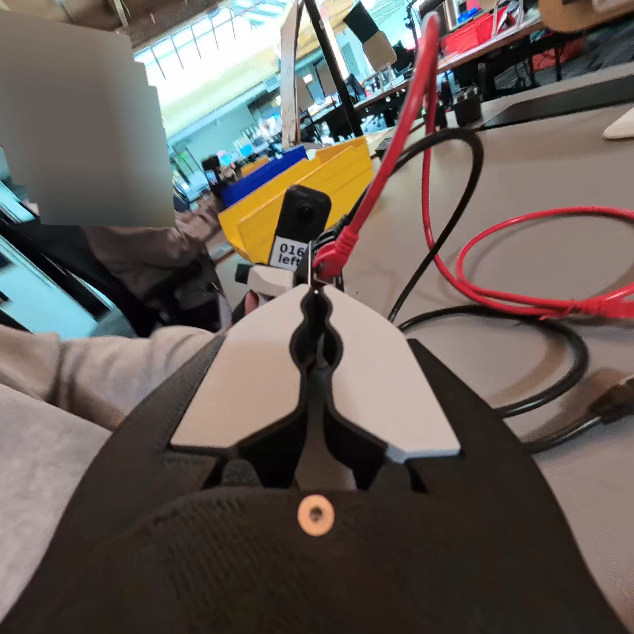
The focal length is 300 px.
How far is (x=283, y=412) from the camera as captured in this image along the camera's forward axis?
0.240 feet

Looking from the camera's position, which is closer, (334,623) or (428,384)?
(334,623)

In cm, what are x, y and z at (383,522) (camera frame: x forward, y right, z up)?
(5.1, 1.1, -3.3)

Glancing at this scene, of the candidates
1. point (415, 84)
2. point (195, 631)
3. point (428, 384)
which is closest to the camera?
point (195, 631)

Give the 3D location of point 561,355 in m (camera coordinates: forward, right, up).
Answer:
(0.190, 0.152, -0.023)

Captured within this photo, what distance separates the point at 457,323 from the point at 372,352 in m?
0.186

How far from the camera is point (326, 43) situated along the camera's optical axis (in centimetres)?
138.2

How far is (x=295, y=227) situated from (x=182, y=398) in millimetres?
238

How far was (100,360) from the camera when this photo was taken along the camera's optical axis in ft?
1.076

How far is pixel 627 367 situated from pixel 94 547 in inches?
9.33

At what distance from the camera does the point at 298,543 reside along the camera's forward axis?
4.9 cm

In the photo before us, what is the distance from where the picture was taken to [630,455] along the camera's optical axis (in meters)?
0.142

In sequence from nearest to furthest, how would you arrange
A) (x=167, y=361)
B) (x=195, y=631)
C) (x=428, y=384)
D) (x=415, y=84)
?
(x=195, y=631) → (x=428, y=384) → (x=415, y=84) → (x=167, y=361)

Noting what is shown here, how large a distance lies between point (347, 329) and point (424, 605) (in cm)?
6.8

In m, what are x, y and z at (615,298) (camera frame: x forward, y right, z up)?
(0.190, 0.187, 0.012)

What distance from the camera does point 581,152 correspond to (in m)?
0.348

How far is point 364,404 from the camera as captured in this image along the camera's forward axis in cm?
7.5

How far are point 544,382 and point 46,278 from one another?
578.5 cm

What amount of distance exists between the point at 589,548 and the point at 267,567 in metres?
0.155

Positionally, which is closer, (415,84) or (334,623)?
(334,623)

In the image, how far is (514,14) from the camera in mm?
1655

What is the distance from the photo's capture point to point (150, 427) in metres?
0.069
